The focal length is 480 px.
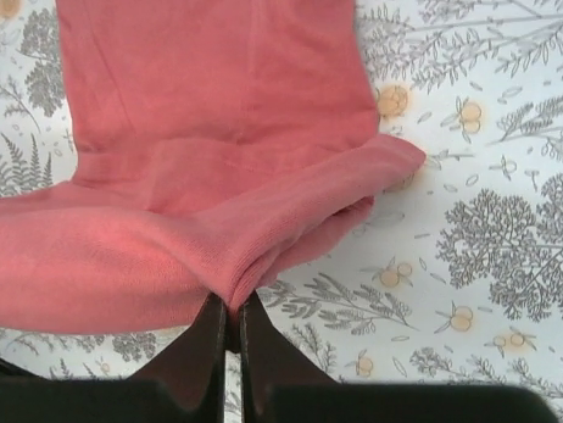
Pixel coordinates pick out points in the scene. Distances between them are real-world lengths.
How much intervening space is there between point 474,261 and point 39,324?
0.762 ft

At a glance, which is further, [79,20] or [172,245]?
[79,20]

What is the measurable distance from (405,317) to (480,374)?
0.173ft

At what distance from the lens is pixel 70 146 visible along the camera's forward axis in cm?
40.0

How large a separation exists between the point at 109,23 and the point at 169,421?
0.38 meters

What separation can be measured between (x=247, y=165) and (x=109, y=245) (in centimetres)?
16.6

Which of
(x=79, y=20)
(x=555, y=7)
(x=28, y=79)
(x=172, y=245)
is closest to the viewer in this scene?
(x=172, y=245)

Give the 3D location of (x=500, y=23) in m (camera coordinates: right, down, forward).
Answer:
(0.116, -0.100, 0.269)

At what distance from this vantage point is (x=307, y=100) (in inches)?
11.80

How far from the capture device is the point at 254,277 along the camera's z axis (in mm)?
129

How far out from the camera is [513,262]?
276 millimetres

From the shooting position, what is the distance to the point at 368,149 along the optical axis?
0.26 metres

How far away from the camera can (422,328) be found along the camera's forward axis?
0.30 meters

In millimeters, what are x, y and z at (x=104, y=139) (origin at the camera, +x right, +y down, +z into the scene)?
(-139, -56, 367)

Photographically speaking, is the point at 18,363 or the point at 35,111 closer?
the point at 35,111

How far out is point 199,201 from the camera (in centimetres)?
31.6

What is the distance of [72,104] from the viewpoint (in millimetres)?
380

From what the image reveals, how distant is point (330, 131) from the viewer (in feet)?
0.98

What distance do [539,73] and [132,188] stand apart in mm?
263

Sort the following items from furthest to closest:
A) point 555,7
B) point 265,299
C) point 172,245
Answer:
point 265,299, point 555,7, point 172,245

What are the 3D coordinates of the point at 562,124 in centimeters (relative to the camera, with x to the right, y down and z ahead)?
(14.5, -4.4, 26.2)

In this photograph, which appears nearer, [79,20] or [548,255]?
[548,255]

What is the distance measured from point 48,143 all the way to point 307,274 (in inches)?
10.32
